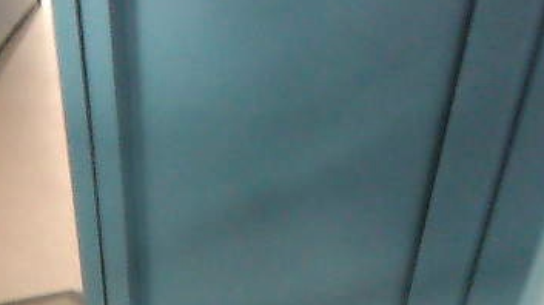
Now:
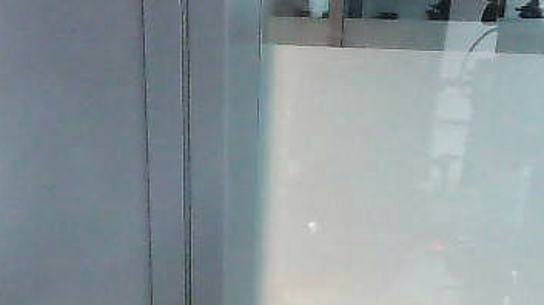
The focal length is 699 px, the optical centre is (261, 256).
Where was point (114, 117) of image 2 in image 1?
[376, 234]
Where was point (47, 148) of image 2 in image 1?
[288, 238]
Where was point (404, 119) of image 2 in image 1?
out of view
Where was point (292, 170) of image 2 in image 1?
out of view
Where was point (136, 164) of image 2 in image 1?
[392, 290]
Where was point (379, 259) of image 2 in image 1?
out of view
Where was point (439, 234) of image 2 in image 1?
out of view
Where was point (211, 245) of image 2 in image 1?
out of view
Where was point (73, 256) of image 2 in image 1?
out of view
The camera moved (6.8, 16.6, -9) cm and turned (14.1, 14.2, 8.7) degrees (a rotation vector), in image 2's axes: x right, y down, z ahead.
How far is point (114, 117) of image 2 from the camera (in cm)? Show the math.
Same point in image 1: (376, 234)
Lens distortion: small
Without the rotation = (376, 234) rotated by (-14.1, -14.2, -8.7) degrees = (211, 404)
Disparity in y = 404 - 117 = 287 px
Pixels from centre = 404 - 256 = 148 px
Depth = (focal length * move down - pixels from centre * move ahead) / disparity = (699 * 16.6 - 148 * (-9)) / 287 = (11603.4 - (-1332)) / 287 = 12935.4 / 287 = 45.1 cm
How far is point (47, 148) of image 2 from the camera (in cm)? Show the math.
Same point in image 1: (288, 238)
Lens distortion: small
Without the rotation = (288, 238) rotated by (-14.1, -14.2, -8.7) degrees = (121, 424)
Disparity in y = 424 - 148 = 276 px
Pixels from centre = 424 - 256 = 168 px
Depth = (focal length * move down - pixels from centre * move ahead) / disparity = (699 * 16.6 - 168 * (-9)) / 276 = (11603.4 - (-1512)) / 276 = 13115.4 / 276 = 47.5 cm
